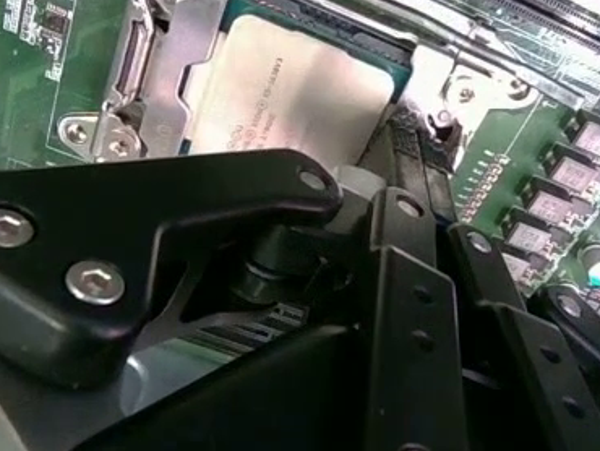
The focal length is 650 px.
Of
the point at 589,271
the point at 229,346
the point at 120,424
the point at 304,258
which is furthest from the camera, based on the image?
the point at 229,346

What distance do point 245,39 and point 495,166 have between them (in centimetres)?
6.8

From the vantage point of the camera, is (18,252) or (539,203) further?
(539,203)

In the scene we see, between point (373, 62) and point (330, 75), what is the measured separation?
1.0cm

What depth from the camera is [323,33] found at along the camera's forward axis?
14.0cm

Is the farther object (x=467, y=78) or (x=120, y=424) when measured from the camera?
(x=467, y=78)

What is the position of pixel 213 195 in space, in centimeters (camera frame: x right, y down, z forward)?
(-1.3, -0.4, 9.6)

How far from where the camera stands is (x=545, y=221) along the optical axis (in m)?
0.162

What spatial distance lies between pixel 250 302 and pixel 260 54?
60mm

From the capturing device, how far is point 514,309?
0.098 m

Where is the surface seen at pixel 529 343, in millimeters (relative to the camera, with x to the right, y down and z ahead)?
(33, 17, 90)

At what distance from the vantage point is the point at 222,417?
2.72 inches

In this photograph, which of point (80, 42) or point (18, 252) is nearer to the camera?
point (18, 252)

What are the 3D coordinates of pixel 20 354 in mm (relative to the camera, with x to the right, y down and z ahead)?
(-30, 14, 72)

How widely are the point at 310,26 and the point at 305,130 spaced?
0.93 inches

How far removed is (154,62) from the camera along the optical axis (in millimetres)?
147

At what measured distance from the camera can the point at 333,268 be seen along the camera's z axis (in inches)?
4.32

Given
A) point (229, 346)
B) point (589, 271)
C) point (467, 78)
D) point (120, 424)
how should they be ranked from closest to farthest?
point (120, 424), point (467, 78), point (589, 271), point (229, 346)

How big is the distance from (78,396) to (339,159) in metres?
0.095

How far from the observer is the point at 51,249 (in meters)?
0.075

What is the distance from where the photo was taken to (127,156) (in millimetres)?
162

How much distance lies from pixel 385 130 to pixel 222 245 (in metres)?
0.068

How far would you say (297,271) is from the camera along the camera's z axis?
109 mm
